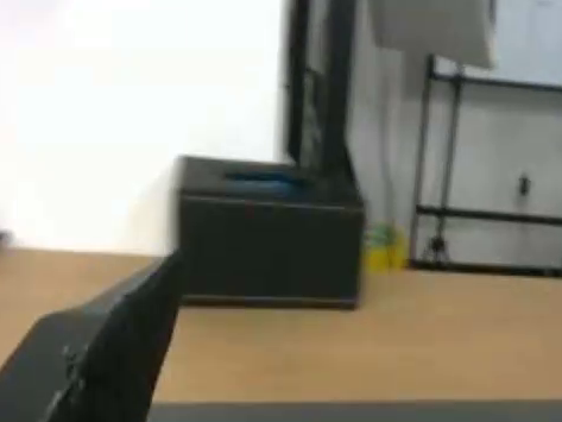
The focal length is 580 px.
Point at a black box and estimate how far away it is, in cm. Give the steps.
Position in the image: (270, 233)
Edge pixels: (177, 230), (363, 235)
Size in pixels = √((363 − 177)² + (235 − 230)²) = 186 px
Actual size ≈ 19.3 cm
Depth = focal length × actual size / size in pixels = 580 × 19.3 / 186 = 60.2 cm
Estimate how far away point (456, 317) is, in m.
0.67
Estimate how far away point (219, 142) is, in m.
0.70
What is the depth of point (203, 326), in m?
0.58
